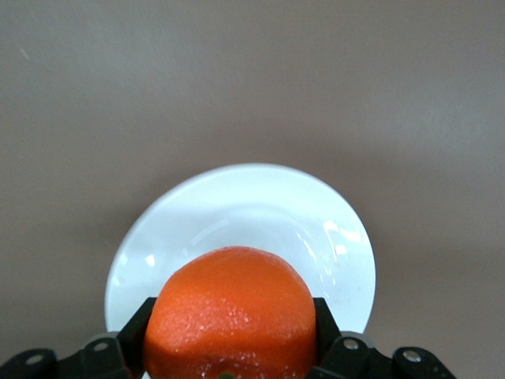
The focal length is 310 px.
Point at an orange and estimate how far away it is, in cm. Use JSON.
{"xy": [233, 315], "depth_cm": 11.5}
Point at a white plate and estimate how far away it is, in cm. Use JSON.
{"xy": [272, 208], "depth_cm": 26.0}
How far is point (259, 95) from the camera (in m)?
0.260
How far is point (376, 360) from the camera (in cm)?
10.6
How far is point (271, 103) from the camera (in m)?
0.264
